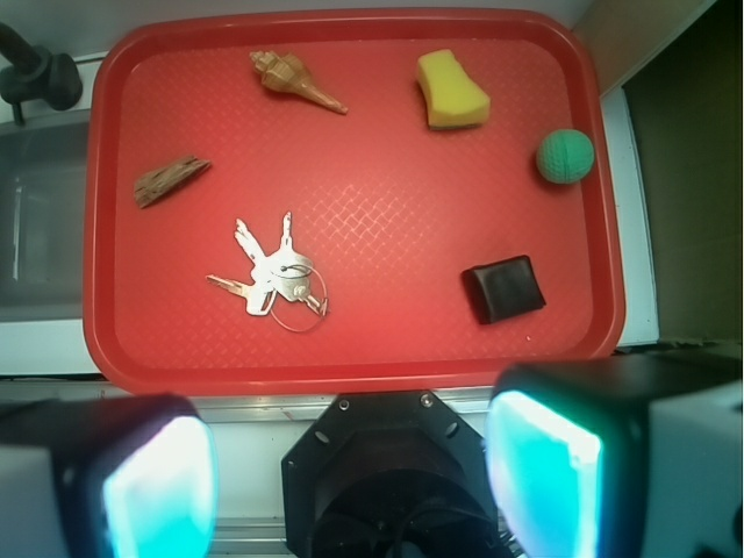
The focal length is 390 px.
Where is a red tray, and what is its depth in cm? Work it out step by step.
Pixel: (349, 349)
Edge pixels: (86, 212), (610, 191)
Apparent span = √((610 − 86)² + (212 − 191)²) = 524 px
Actual span ≈ 40.8 cm
Depth = focal length × actual span / apparent span = 390 × 40.8 / 524 = 30.4 cm
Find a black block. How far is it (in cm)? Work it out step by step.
Pixel: (503, 288)
Edge pixels: (469, 299), (535, 279)
Apparent span = √((535 − 469)² + (299 − 279)²) = 69 px
Actual span ≈ 4.8 cm
Depth = focal length × actual span / apparent span = 390 × 4.8 / 69 = 27.1 cm
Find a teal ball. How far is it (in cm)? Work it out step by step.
Pixel: (566, 155)
Edge pixels: (536, 156), (594, 156)
Apparent span = 594 − 536 = 58 px
Actual span ≈ 4.1 cm
Depth = focal length × actual span / apparent span = 390 × 4.1 / 58 = 27.6 cm
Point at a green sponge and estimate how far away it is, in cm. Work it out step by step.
Pixel: (452, 91)
Edge pixels: (444, 48), (462, 127)
Apparent span = √((462 − 444)² + (127 − 48)²) = 81 px
Actual span ≈ 5.9 cm
Depth = focal length × actual span / apparent span = 390 × 5.9 / 81 = 28.4 cm
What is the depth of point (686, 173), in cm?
26.7
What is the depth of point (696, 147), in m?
0.254
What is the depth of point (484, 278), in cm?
27.2
